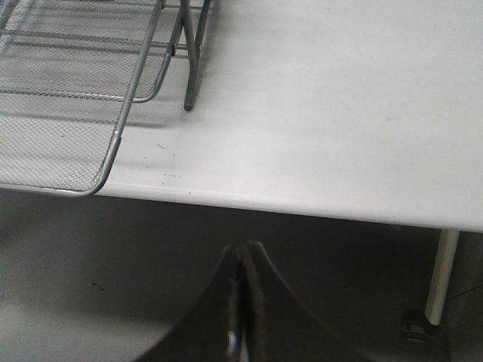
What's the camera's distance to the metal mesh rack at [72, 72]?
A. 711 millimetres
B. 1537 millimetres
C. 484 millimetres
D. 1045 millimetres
C. 484 millimetres
